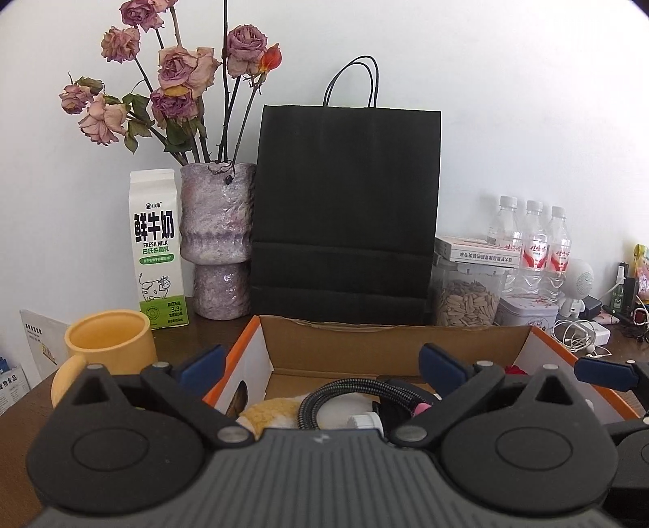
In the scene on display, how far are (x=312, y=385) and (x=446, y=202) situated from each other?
1.231 feet

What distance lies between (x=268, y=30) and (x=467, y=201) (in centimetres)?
48.6

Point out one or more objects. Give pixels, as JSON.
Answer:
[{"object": "mug", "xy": [109, 345]}]

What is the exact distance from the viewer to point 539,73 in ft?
1.30

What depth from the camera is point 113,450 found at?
0.144 ft

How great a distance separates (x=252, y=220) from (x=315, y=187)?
10.8 cm

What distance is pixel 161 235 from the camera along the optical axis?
37.5 centimetres

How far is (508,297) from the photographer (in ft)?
1.41

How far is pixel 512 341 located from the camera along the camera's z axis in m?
0.30

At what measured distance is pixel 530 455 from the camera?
0.04m

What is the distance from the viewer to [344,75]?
17.22 inches

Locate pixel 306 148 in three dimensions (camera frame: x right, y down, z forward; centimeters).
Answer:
(-2.3, -16.7, 38.8)

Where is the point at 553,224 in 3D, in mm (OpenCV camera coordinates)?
(436, -89, 448)

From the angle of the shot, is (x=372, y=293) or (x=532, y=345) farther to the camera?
(x=372, y=293)

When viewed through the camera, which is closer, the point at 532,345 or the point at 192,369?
the point at 192,369

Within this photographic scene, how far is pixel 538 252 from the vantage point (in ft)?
1.44

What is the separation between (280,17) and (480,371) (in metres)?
0.62

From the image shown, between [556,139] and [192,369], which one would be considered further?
[556,139]
